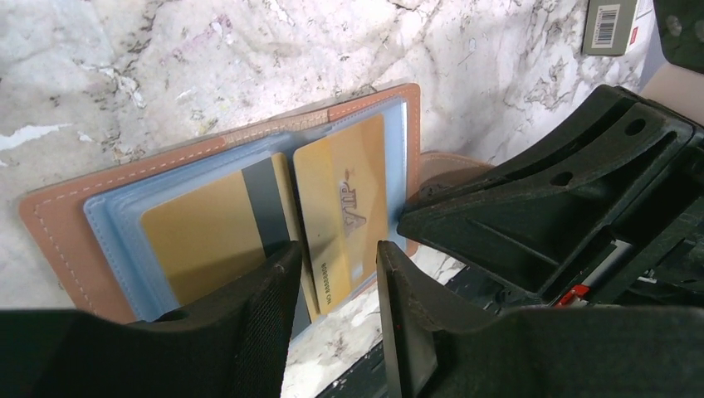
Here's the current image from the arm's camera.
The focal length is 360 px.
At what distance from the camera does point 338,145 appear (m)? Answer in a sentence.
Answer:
Looking through the camera, point 338,145 is about 0.150 m away.
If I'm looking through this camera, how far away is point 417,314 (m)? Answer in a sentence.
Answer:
Point 417,314 lies at roughly 0.074 m from the camera.
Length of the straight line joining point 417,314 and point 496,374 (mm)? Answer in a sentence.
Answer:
Between point 417,314 and point 496,374, the distance is 35 mm.
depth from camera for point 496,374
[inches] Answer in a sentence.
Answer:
The depth of point 496,374 is 1.5 in.
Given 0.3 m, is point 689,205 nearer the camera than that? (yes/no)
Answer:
yes
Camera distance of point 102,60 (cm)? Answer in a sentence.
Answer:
The z-distance from the camera to point 102,60 is 9.8 cm.
